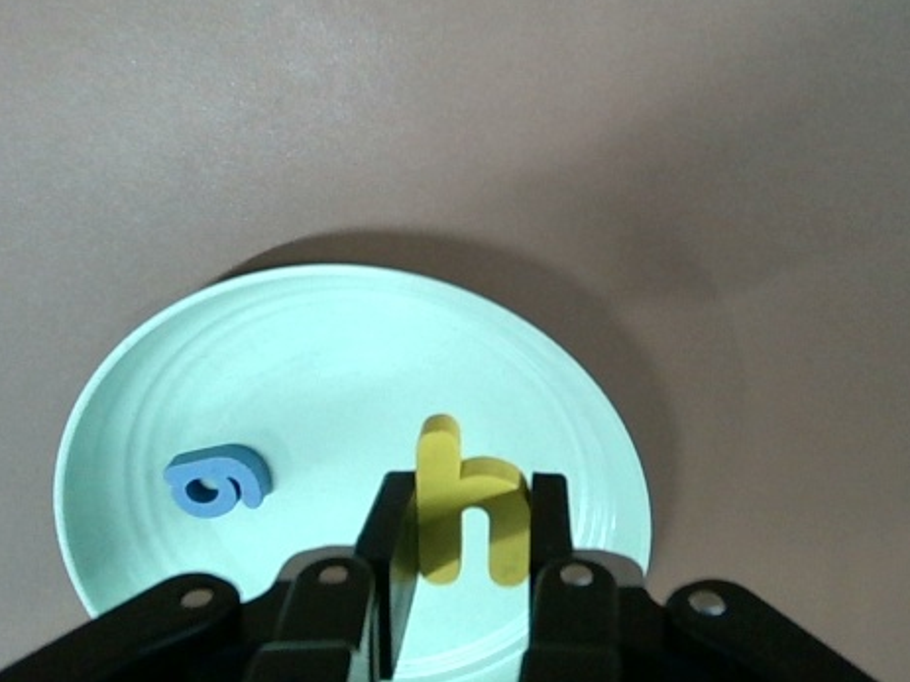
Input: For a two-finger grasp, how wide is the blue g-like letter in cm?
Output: 3.5 centimetres.
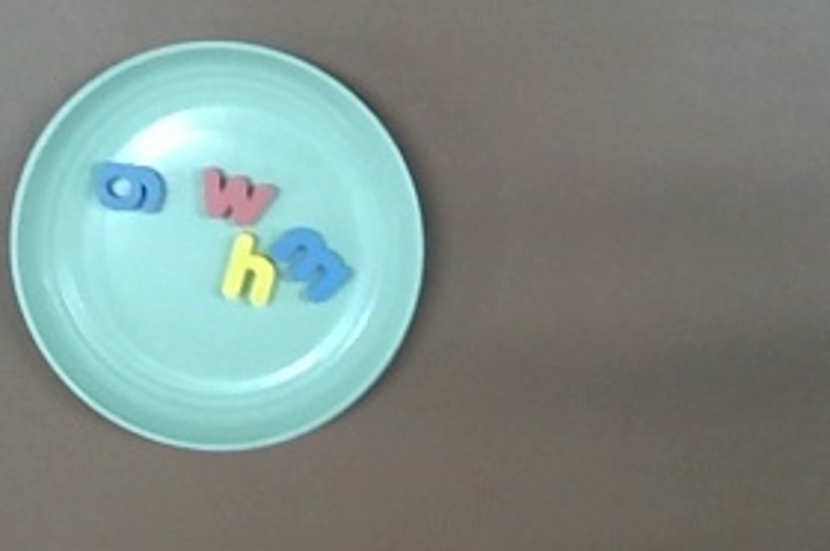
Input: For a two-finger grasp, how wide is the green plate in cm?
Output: 20.1 centimetres.
